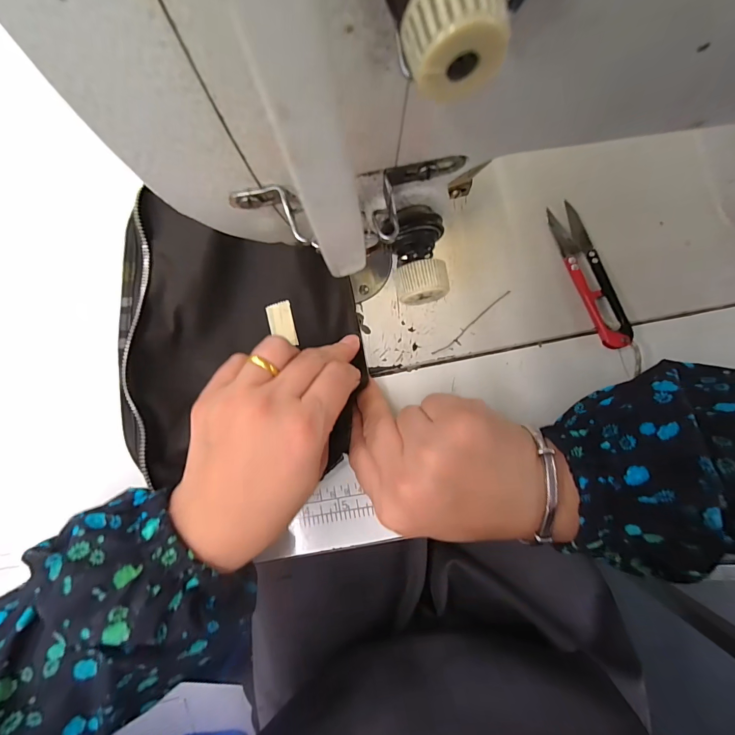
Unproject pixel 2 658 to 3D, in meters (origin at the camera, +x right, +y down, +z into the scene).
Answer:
(-0.177, 0.141, 0.180)

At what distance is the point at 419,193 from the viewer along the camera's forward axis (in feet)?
0.429

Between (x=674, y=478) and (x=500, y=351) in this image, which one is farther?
(x=500, y=351)

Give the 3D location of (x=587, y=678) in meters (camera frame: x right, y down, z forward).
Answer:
(0.138, 0.195, 0.232)

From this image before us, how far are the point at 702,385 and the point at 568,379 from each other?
72 millimetres

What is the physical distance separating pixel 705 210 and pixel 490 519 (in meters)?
0.257

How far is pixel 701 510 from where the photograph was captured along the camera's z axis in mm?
161

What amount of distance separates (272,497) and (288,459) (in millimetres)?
24

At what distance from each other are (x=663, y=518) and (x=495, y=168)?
0.792ft

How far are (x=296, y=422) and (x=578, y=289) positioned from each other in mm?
211

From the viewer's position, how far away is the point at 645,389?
191 millimetres

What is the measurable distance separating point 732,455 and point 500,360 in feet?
0.410

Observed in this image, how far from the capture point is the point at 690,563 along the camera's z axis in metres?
0.177

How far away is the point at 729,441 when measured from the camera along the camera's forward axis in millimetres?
180

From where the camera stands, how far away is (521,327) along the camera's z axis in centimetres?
26.1

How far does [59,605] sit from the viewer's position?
17.2 centimetres

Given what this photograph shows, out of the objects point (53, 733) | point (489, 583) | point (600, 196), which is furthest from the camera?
point (489, 583)

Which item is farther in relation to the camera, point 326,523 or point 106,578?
point 326,523

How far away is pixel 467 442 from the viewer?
175 millimetres

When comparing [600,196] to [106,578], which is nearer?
[106,578]

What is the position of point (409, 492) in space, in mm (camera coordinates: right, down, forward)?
(20, 60, 178)

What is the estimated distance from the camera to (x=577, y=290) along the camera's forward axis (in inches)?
10.12

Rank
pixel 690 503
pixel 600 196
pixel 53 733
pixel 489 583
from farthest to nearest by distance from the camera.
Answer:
pixel 489 583 > pixel 600 196 > pixel 53 733 > pixel 690 503
